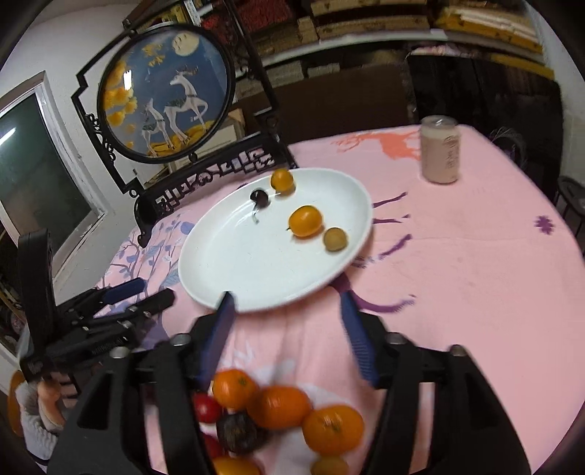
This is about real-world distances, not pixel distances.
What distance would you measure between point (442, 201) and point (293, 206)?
0.701 ft

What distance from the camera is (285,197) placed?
0.352 meters

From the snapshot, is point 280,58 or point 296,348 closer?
point 296,348

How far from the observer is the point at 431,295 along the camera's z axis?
0.168 meters

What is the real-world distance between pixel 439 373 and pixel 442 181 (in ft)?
0.969

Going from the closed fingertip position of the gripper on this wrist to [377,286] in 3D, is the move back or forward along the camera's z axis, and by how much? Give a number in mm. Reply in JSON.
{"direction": "forward", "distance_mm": 70}

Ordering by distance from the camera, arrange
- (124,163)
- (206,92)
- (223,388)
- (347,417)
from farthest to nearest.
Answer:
1. (124,163)
2. (206,92)
3. (223,388)
4. (347,417)

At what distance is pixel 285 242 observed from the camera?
0.918ft

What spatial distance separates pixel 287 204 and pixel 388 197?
148 mm

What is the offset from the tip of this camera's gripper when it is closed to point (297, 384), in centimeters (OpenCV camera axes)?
(0.6, 8.2, 2.7)

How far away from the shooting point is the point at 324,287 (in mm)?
217

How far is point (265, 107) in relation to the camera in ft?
3.326

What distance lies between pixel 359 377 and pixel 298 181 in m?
0.292

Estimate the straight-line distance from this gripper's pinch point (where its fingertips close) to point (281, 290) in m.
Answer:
0.100

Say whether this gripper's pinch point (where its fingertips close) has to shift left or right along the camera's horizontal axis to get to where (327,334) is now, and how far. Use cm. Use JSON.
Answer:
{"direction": "right", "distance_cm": 3.2}

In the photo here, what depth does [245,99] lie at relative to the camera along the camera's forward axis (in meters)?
1.009

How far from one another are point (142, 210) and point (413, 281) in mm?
539

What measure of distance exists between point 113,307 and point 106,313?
0.025 meters

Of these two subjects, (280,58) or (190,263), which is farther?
(280,58)

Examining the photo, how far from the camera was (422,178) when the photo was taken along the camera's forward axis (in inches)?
11.57

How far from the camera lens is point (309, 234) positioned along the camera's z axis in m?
0.261

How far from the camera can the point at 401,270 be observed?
0.199m

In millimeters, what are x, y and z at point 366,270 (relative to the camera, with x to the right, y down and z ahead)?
(77, 32, 216)

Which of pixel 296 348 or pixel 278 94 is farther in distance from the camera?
pixel 278 94

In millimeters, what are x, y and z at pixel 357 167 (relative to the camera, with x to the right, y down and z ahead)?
(118, -124, 369)

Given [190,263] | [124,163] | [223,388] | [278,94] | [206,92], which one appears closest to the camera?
[223,388]

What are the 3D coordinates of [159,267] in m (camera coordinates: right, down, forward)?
(-0.225, 0.050, 0.341)
